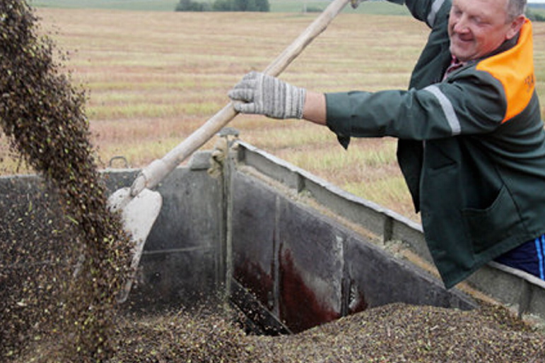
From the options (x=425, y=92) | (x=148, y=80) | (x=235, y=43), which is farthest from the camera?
(x=235, y=43)

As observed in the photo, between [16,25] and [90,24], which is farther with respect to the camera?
[90,24]

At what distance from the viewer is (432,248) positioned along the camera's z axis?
2.15m

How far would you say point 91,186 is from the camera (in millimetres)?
2361

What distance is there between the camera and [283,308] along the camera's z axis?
10.3ft

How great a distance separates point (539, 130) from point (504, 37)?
34 cm

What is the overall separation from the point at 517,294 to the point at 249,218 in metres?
1.59

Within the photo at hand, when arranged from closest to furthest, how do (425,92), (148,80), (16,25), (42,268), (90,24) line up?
(425,92), (16,25), (42,268), (148,80), (90,24)

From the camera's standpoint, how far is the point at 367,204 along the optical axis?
2.61 m

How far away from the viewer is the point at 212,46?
17.7 metres

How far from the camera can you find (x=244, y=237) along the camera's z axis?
345cm

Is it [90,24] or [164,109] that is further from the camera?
[90,24]

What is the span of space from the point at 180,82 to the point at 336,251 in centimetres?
838

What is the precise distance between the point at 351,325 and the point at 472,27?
1061 millimetres

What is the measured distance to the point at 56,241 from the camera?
9.34 ft

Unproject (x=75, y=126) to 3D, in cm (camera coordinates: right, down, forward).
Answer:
(-69, -19, 237)

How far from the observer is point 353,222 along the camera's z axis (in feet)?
8.92

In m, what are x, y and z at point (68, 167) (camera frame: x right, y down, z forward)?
(-0.70, -0.05, 2.33)

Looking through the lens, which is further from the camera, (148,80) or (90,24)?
(90,24)

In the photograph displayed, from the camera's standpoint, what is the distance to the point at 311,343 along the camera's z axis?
88.9 inches

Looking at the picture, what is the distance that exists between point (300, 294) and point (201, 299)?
80cm

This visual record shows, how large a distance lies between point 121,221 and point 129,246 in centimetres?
12

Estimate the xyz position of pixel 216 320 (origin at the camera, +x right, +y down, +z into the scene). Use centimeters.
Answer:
(-20, 50, 240)
